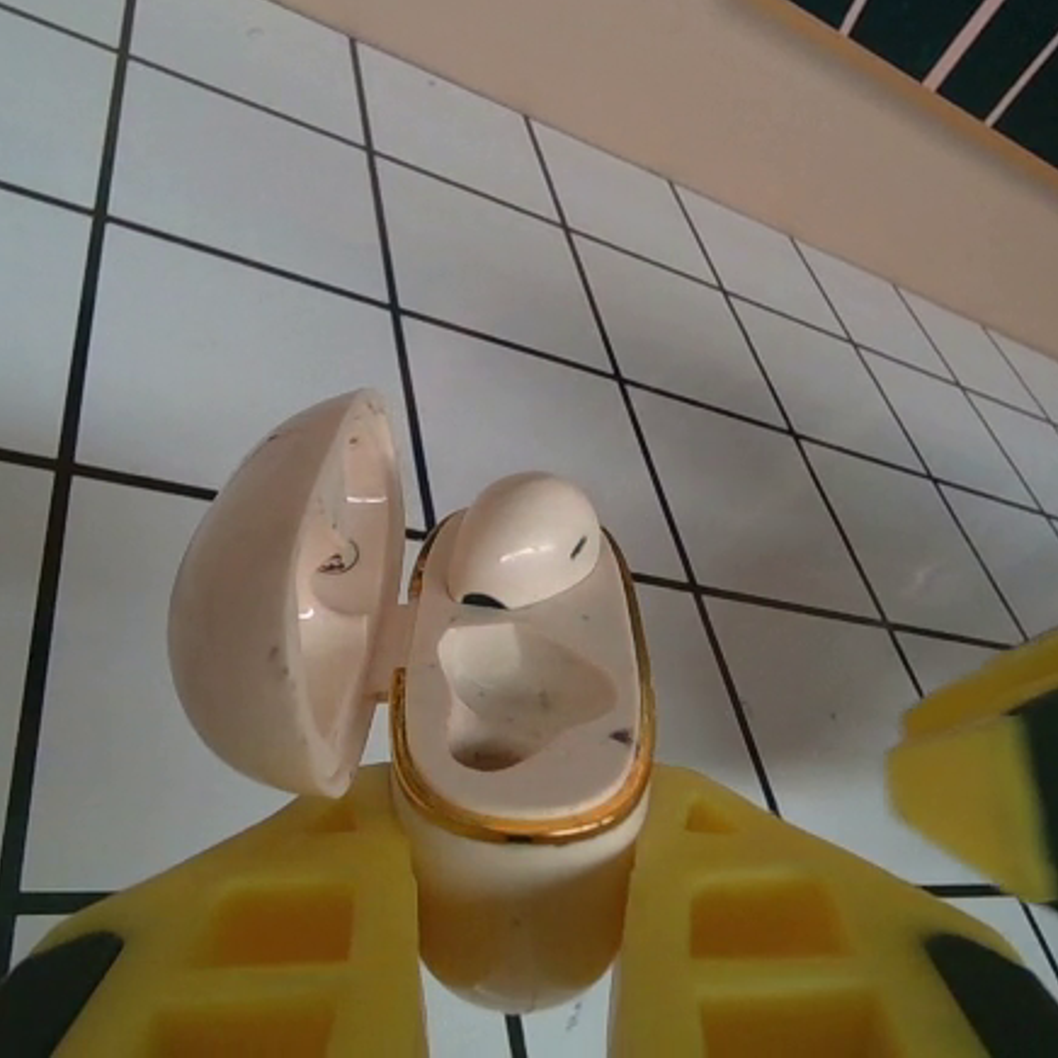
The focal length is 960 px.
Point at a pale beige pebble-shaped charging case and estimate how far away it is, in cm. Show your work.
Location: (520, 707)
Edge pixels: (238, 470), (628, 863)
Apparent size = sqrt((628 - 238)**2 + (863 - 470)**2) = 554 px
True size ~ 4.6 cm
Depth = focal length * true size / apparent size = 960 * 4.6 / 554 = 8.0 cm
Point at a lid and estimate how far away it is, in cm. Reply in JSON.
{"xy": [292, 561], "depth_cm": 7.3}
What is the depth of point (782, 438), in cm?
42.6
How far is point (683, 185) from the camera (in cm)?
56.1
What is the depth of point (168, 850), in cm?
18.6
